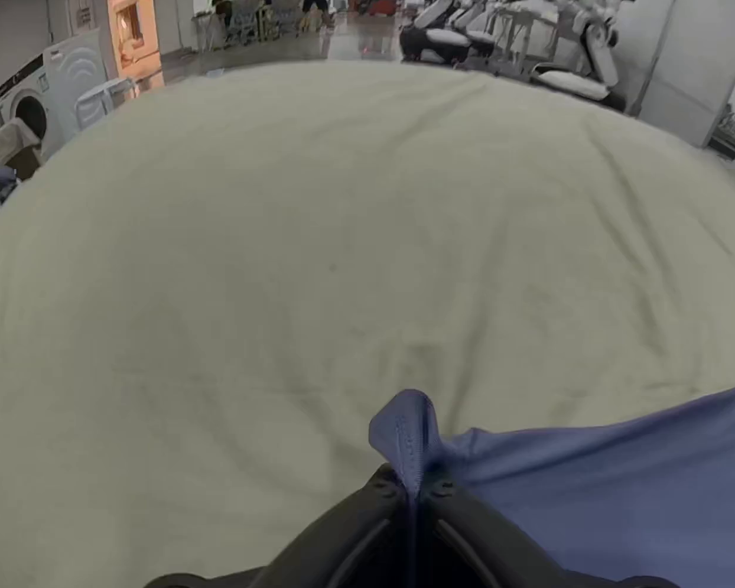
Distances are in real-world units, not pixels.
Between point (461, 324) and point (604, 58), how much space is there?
2.758m

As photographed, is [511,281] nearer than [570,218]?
Yes

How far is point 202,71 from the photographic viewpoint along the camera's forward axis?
3.640 meters

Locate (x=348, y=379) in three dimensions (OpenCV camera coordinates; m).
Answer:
(-0.009, 0.037, 0.142)

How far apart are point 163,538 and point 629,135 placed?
81.2 centimetres

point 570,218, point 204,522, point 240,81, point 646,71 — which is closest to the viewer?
point 204,522

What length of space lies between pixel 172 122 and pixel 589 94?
246.9cm

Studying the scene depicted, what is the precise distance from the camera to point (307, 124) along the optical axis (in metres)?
0.350

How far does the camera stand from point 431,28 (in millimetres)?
2786

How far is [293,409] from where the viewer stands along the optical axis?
0.437 ft

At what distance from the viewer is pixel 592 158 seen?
1.104 feet

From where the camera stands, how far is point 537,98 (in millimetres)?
536

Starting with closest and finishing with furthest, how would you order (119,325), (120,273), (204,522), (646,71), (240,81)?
(204,522), (119,325), (120,273), (240,81), (646,71)

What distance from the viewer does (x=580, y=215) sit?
0.237 metres

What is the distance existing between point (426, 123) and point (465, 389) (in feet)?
1.075

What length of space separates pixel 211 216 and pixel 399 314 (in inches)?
6.35

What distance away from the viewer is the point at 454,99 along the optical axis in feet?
1.457

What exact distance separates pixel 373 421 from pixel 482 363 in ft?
0.189

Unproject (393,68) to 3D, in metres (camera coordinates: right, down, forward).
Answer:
(0.038, -0.473, 0.605)

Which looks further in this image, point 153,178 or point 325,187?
point 153,178

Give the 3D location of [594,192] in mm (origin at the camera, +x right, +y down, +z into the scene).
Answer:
(219, -106, 270)

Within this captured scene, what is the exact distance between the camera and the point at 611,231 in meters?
0.225

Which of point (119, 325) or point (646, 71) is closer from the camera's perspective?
point (119, 325)
